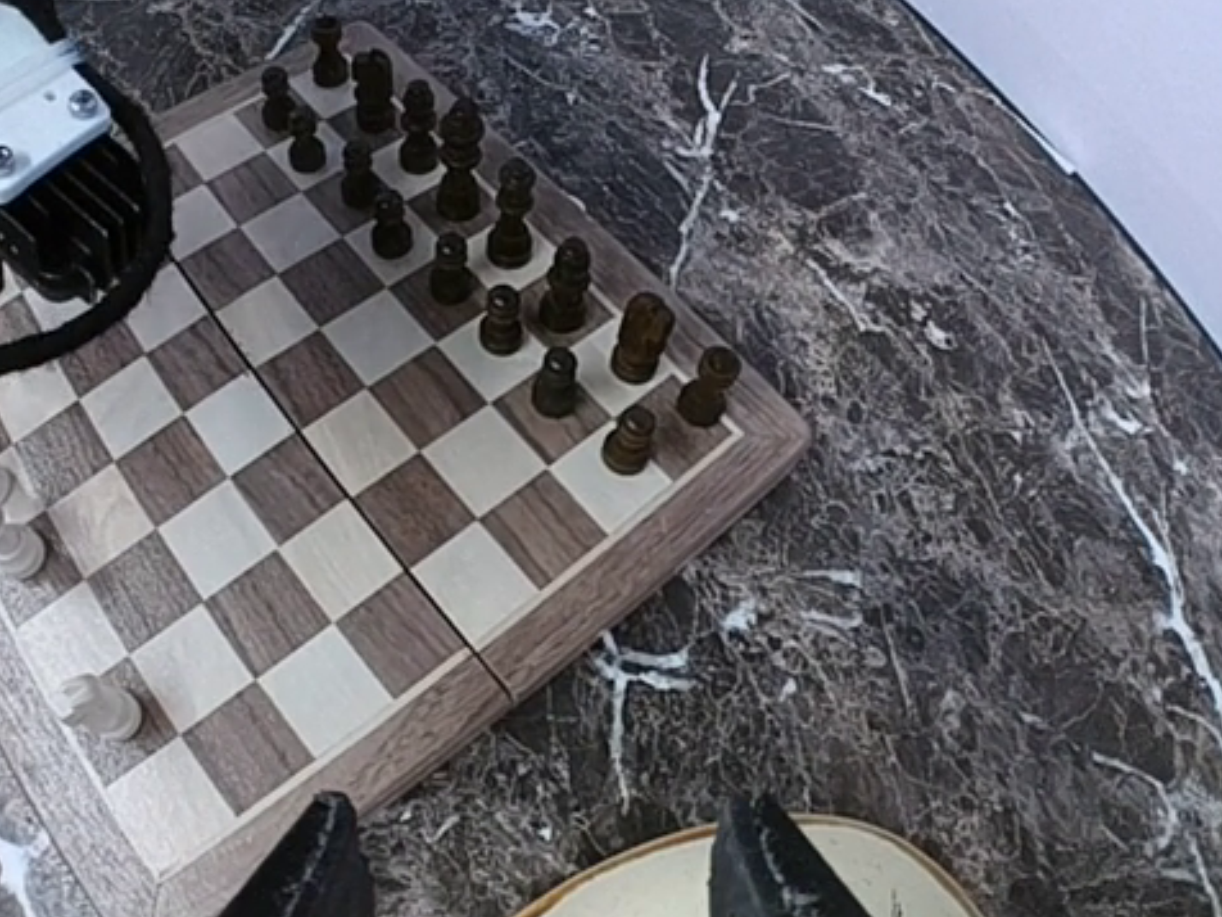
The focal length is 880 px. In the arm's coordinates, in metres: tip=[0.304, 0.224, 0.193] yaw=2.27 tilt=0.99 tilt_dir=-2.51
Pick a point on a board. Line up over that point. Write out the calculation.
Board: at (319, 527)
Going straight down, the gripper lands at: (479, 849)
Offset right in the image ~ -0.054 m
Offset up in the image ~ 0.097 m
Image right, in the arm's axes = (cos(yaw), sin(yaw)) = (cos(2.27), sin(2.27)) = (-0.644, 0.765)
Image up, in the arm's axes = (-sin(yaw), cos(yaw)) = (-0.765, -0.644)
Move = offset right * image right + offset up * image up = -0.054 * (-0.644, 0.765) + 0.097 * (-0.765, -0.644) = (-0.039, -0.104) m
New position = tip + move = (0.304, 0.224) + (-0.039, -0.104) = (0.265, 0.120) m
Distance to move = sqrt((-0.039)**2 + (-0.104)**2) = 0.111 m
Lined up before the move (within 0.02 m)? 0.111 >= 0.02, so no
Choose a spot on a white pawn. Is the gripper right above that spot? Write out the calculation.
White pawn: at (96, 707)
Going straight down, the gripper lands at: (479, 849)
Offset right in the image ~ -0.117 m
Offset up in the image ~ 0.030 m
Image right, in the arm's axes = (cos(yaw), sin(yaw)) = (cos(2.27), sin(2.27)) = (-0.644, 0.765)
Image up, in the arm's axes = (-sin(yaw), cos(yaw)) = (-0.765, -0.644)
Move = offset right * image right + offset up * image up = -0.117 * (-0.644, 0.765) + 0.030 * (-0.765, -0.644) = (0.052, -0.109) m
New position = tip + move = (0.304, 0.224) + (0.052, -0.109) = (0.356, 0.115) m
Distance to move = sqrt(0.052**2 + (-0.109)**2) = 0.121 m
Lined up (within 0.02 m)? 0.121 >= 0.02, so no
